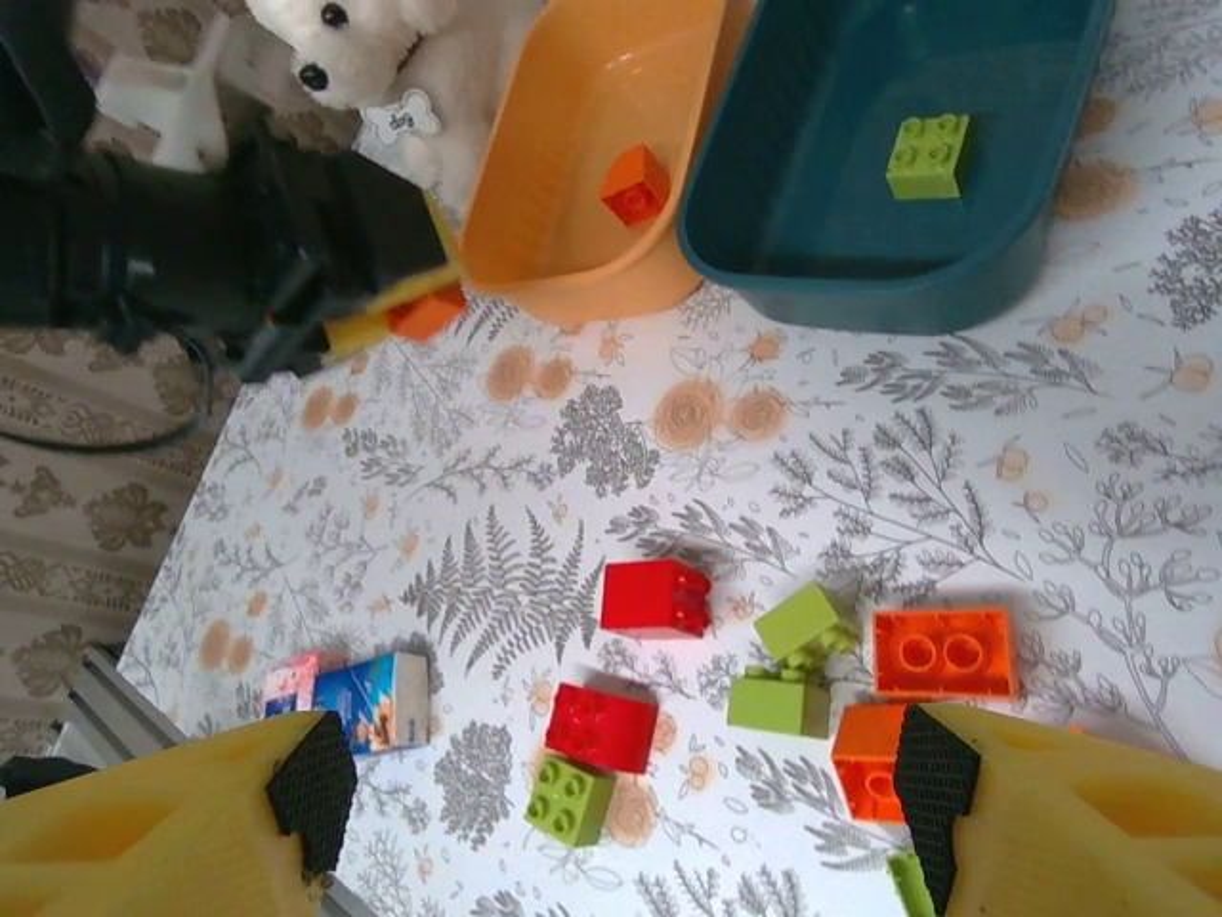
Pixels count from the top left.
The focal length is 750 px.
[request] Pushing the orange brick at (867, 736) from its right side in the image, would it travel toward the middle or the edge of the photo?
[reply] The middle
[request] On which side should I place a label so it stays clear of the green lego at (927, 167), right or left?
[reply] Left
